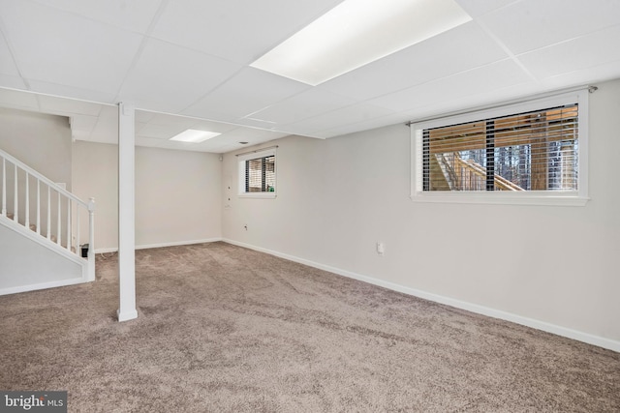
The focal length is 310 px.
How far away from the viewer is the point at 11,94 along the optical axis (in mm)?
3139

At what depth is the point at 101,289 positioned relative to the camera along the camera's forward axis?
3930mm

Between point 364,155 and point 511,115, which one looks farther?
point 364,155

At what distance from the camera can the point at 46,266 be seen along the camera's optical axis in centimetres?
394

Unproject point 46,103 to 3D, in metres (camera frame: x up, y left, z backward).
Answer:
(1.15, 2.92, -3.42)

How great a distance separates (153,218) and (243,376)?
5693mm

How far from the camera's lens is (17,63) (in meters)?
2.11

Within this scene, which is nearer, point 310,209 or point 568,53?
point 568,53

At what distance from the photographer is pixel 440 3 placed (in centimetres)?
157

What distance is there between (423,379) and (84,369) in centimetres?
232

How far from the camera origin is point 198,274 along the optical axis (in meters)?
4.70

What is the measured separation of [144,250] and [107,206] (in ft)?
3.75

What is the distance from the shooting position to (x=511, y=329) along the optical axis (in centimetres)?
280

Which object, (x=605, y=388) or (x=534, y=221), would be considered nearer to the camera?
(x=605, y=388)

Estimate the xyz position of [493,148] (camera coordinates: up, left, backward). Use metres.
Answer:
(0.59, -1.87, -3.15)

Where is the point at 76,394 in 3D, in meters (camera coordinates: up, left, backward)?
(-1.15, 1.43, -1.88)

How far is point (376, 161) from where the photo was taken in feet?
13.5

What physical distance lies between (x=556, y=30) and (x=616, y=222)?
1.71 m

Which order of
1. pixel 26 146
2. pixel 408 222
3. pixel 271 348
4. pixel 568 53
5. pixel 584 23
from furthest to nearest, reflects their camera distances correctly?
1. pixel 26 146
2. pixel 408 222
3. pixel 271 348
4. pixel 568 53
5. pixel 584 23

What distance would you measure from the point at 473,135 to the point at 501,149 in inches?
12.7

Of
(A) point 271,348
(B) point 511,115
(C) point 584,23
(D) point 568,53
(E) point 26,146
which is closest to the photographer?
(C) point 584,23

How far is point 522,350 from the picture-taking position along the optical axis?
7.97 feet

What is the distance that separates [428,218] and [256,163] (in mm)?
4337
